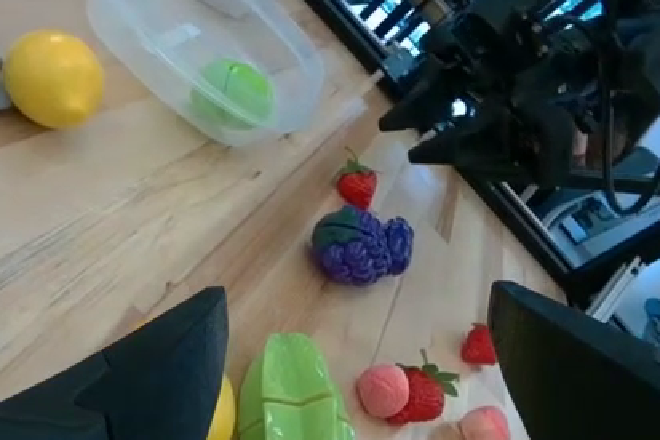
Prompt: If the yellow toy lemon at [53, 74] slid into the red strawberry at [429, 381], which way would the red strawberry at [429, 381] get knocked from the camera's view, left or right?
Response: Right.

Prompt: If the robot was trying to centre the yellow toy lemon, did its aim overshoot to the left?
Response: No.

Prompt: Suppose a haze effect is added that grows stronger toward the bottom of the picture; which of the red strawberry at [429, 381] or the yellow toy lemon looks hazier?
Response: The red strawberry.

